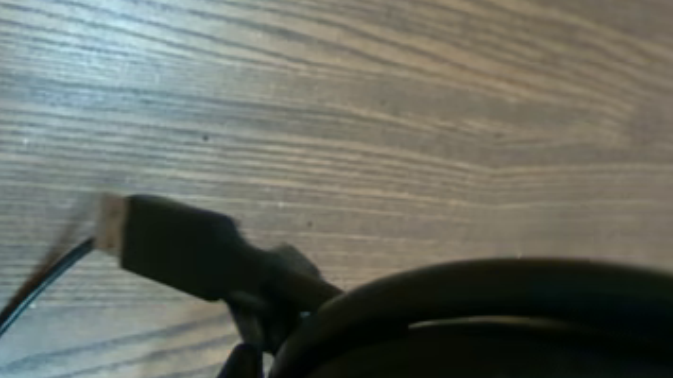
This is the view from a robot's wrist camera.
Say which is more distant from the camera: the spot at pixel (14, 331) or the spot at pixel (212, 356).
The spot at pixel (212, 356)
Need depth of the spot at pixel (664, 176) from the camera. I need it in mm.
423 millimetres
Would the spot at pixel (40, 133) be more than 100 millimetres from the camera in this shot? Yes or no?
Yes
